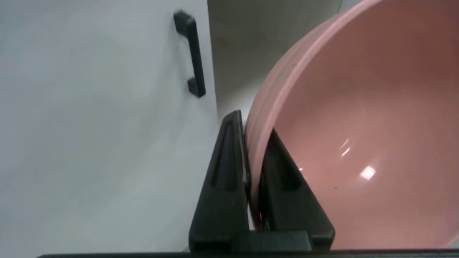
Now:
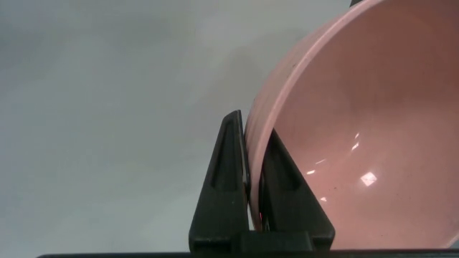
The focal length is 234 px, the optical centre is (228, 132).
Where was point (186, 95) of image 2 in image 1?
[70, 89]
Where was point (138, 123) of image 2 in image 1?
[31, 124]
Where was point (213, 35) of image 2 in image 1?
[70, 30]
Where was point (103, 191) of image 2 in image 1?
[24, 193]
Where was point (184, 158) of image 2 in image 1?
[98, 145]
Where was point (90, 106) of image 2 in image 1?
out of view
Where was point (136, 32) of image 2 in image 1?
out of view
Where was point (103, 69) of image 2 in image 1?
out of view
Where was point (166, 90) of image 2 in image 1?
[45, 88]
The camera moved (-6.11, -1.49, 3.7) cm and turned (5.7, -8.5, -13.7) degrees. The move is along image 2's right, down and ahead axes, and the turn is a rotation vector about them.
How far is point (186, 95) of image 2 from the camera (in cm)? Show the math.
In image 1: (70, 89)
Lens distortion: small
With the camera's turn undone = (70, 89) rotated by (-5.7, 8.5, 13.7) degrees = (129, 86)
Shift in x = 129 - 186 = -57 px
Pixels from centre = 129 - 228 = -99 px
Depth = (focal length * move right - pixels from centre * move ahead) / shift = (234 * (-6.11) - (-99) * 3.7) / (-57) = (-1429.74 - (-366.3)) / (-57) = -1063.44 / (-57) = 18.7 cm
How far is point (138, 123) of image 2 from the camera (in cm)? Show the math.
In image 1: (31, 124)
Lens distortion: small
With the camera's turn undone = (31, 124) rotated by (-5.7, 8.5, 13.7) degrees = (89, 109)
Shift in x = 89 - 138 = -49 px
Pixels from centre = 89 - 228 = -139 px
Depth = (focal length * move right - pixels from centre * move ahead) / shift = (234 * (-6.11) - (-139) * 3.7) / (-49) = (-1429.74 - (-514.3)) / (-49) = -915.44 / (-49) = 18.7 cm
